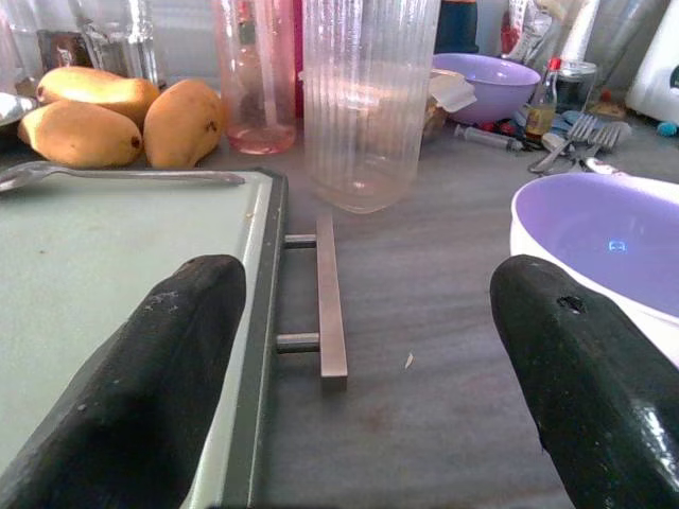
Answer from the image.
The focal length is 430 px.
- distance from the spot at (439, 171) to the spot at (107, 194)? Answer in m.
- roughly 0.271m
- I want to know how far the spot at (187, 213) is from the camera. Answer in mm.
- roughly 273mm
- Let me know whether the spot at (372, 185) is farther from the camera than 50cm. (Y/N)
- N
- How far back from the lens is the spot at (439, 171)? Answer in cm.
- roughly 39.5cm
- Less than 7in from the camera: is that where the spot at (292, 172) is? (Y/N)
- N
